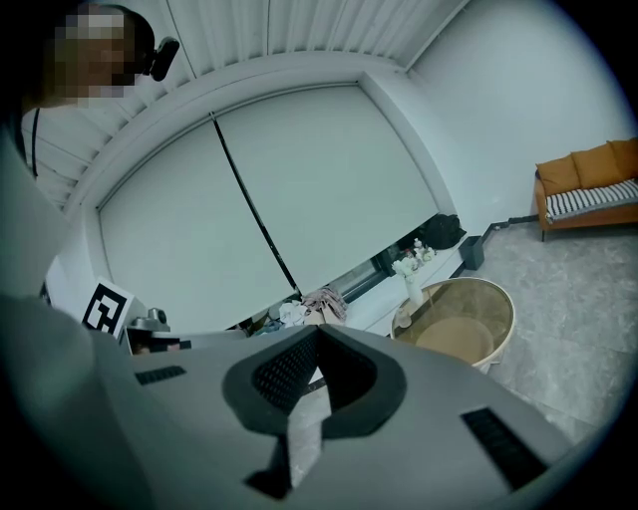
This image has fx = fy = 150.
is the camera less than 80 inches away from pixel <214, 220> yes
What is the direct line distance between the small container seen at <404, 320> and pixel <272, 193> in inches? around 47.5 inches
